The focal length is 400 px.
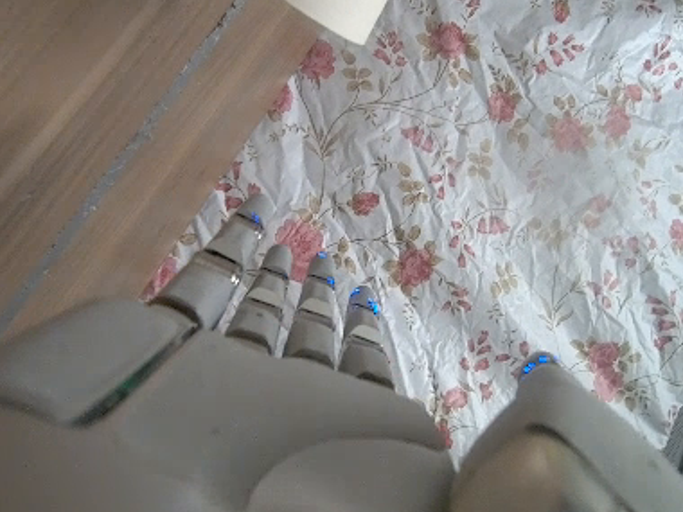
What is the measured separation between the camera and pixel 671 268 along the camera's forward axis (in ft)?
2.155

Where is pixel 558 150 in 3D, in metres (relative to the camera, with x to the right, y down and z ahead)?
(0.347, -0.156, 0.637)

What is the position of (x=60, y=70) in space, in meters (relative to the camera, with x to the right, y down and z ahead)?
(-0.134, -0.081, 0.197)

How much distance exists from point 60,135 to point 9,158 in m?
0.029

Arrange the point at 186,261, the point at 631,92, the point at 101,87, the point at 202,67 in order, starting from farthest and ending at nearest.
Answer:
the point at 631,92 > the point at 186,261 > the point at 202,67 > the point at 101,87

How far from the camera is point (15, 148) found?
0.199 m

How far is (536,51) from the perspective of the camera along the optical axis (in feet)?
2.092

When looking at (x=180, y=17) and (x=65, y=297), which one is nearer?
(x=180, y=17)

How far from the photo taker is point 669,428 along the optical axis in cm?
65.3

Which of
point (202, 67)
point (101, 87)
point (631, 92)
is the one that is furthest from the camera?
point (631, 92)

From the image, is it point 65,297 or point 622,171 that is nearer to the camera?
point 65,297

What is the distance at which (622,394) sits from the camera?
64.9 centimetres

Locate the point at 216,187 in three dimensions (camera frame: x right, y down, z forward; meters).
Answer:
(-0.169, -0.085, 0.554)

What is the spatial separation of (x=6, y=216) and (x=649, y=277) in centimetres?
80.9

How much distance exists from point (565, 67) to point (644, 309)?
0.389 metres

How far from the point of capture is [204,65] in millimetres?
327

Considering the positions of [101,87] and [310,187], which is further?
[310,187]

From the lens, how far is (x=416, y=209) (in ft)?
1.984

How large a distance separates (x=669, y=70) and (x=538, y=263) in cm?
39.5

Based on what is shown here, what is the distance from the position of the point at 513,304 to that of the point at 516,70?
342 mm

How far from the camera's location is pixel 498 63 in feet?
2.091

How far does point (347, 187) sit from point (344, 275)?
0.399 feet

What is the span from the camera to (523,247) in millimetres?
639
